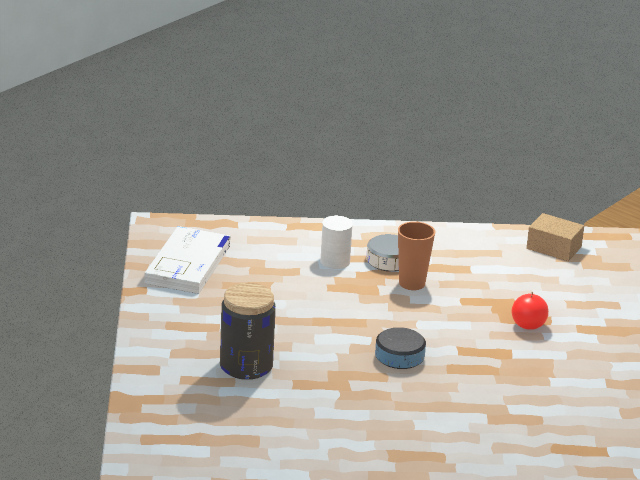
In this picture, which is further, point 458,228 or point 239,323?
point 458,228

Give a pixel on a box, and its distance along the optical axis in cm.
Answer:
(187, 260), 370.4 cm

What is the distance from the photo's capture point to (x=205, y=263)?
3698 millimetres

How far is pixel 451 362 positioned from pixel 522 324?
0.164 meters

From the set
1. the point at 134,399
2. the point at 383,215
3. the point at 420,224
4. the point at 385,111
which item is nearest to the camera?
the point at 134,399

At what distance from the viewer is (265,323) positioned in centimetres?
337.2

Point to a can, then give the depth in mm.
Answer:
[400, 348], 3463 mm

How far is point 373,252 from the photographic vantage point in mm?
3746

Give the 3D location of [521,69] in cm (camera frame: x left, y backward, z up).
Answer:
(-66.8, -681.0, 56.5)

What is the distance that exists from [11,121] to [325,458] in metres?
3.278

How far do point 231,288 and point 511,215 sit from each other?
2.631 metres

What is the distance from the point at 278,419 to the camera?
332.5 centimetres

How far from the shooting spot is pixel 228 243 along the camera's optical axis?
3.788 meters

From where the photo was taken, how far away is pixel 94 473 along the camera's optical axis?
15.594ft

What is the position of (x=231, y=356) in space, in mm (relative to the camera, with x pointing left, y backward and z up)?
(147, -3400, -193)

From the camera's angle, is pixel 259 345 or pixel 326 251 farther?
pixel 326 251

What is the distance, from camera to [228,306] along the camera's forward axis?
3.366 m

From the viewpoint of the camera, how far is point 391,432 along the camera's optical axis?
3.309m

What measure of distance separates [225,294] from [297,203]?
8.390 feet
